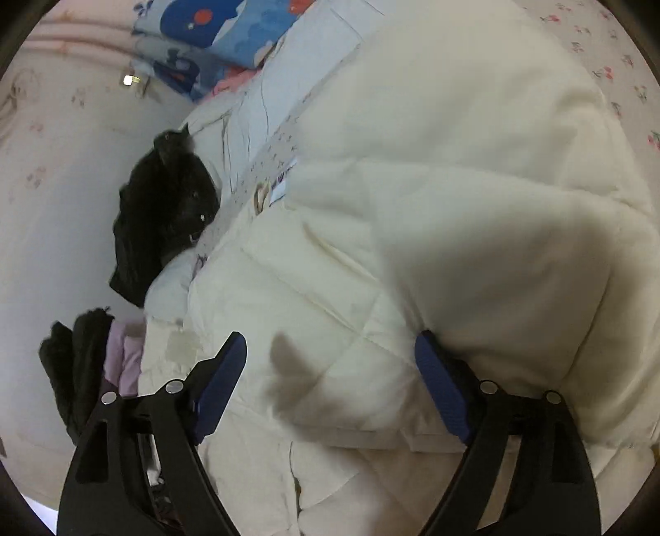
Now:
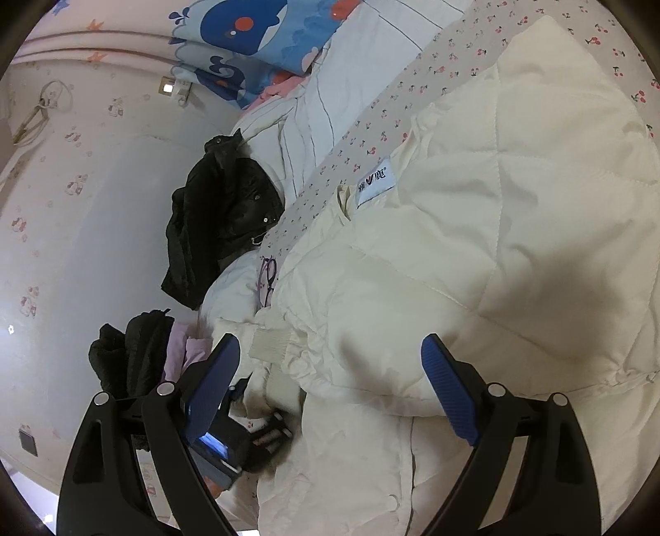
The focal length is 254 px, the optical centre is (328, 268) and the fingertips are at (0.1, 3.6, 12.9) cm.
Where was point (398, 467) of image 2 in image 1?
[283, 488]
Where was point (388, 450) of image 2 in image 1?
[272, 469]
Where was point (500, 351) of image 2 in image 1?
[388, 378]
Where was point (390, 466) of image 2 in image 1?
[276, 486]
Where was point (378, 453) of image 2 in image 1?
[265, 471]
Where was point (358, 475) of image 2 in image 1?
[256, 487]
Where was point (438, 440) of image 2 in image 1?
[319, 466]
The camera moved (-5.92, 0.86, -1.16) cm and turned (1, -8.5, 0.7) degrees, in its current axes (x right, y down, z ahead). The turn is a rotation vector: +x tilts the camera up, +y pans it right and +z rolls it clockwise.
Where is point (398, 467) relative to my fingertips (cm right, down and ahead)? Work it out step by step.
In image 1: (283, 488)
Lens distortion: too large to triangulate
Depth ≈ 13.9 cm
Right of the camera ≈ 5.2 cm
Down from the camera ≈ 14.7 cm
Offset = (right, down, depth) - fingertips = (5.2, 14.7, 13.9) - (0.1, 3.6, 12.9) = (5.1, 11.1, 1.0) cm
Between the fingers? no
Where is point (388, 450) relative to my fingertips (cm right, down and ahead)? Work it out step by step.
In image 1: (272, 469)
Lens distortion: too large to triangulate
Depth ≈ 15.1 cm
Right of the camera ≈ 4.5 cm
Down from the camera ≈ 13.6 cm
Offset = (right, down, depth) - fingertips = (4.5, 13.6, 15.1) - (0.1, 3.6, 12.9) = (4.4, 10.0, 2.2) cm
Between the fingers? no
